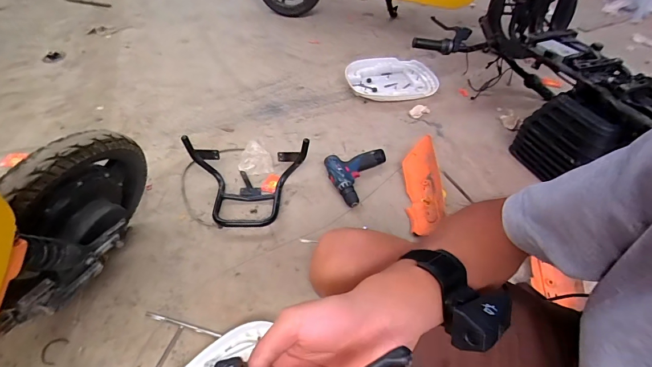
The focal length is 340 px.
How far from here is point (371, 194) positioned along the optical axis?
99.9 centimetres

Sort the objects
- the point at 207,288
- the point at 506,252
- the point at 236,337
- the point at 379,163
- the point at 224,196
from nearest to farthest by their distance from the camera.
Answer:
the point at 506,252 → the point at 236,337 → the point at 207,288 → the point at 224,196 → the point at 379,163

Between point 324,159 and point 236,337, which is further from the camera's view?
point 324,159

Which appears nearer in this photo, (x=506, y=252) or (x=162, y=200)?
(x=506, y=252)

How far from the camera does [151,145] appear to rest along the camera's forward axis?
1095mm

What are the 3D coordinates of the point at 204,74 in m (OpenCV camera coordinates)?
(-0.487, -0.439, 1.379)

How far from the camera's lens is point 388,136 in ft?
3.92

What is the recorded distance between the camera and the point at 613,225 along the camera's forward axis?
0.27 meters

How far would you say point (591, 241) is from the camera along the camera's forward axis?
28.4 cm

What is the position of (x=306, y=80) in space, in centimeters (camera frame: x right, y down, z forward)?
(-7.8, -41.9, 139.8)

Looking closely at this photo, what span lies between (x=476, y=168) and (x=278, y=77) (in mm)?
836

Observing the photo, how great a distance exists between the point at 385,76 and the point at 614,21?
1.51 m

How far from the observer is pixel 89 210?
2.163 feet

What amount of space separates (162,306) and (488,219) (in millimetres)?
704

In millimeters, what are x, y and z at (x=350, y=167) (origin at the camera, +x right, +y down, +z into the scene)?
(74, -48, 1025)

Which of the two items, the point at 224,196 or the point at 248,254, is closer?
the point at 248,254

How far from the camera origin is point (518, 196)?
0.37 m

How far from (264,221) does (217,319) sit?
252mm

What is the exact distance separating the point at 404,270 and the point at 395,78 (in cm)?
126.0

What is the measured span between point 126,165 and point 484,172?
1008 millimetres

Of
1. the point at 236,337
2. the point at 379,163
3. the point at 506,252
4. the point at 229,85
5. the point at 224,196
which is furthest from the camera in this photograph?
the point at 229,85

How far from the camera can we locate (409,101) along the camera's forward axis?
1.32 m

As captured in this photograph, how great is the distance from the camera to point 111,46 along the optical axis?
58.84 inches
